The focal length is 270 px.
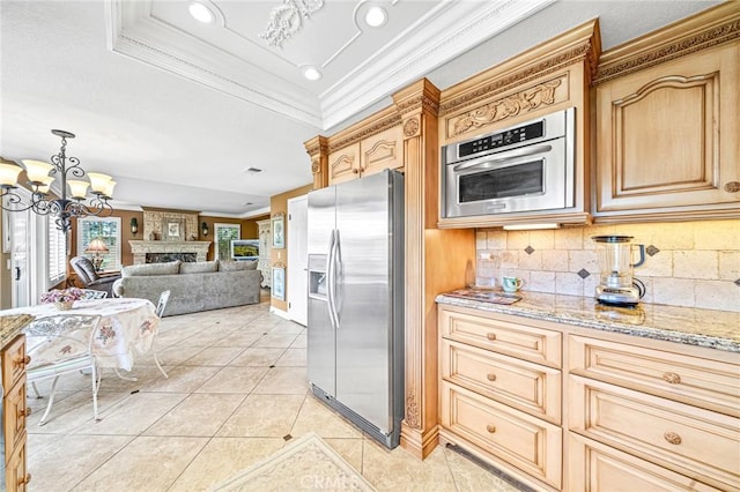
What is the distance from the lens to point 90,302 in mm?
2648

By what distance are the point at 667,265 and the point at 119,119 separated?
14.4 feet

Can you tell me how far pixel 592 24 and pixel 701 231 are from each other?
3.86ft

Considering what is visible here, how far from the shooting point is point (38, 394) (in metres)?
2.35

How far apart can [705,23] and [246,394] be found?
364 centimetres

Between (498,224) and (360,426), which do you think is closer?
(498,224)

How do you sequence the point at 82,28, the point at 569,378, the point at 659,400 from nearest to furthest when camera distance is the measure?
the point at 659,400 < the point at 569,378 < the point at 82,28

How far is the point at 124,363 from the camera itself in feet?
7.31

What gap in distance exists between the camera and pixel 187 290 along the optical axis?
17.1ft

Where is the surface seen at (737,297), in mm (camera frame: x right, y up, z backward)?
(1773, -248, -1284)

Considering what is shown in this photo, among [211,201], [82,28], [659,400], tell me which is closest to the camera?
[659,400]

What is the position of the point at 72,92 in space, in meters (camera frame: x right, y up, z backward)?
(-2.36, 1.22, -2.11)

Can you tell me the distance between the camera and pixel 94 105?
2305 mm

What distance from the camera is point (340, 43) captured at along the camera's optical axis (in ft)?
5.93

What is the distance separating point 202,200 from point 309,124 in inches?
233

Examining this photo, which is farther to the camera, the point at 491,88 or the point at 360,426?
the point at 360,426

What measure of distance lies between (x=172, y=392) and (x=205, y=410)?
54cm

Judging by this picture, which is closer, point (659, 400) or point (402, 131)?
point (659, 400)

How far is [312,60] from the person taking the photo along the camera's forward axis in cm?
198

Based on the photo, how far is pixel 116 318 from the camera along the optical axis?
2225mm

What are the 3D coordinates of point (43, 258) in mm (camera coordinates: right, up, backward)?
(-5854, -218, -4766)

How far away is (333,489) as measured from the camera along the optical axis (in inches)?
57.2

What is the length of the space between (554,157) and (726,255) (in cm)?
96
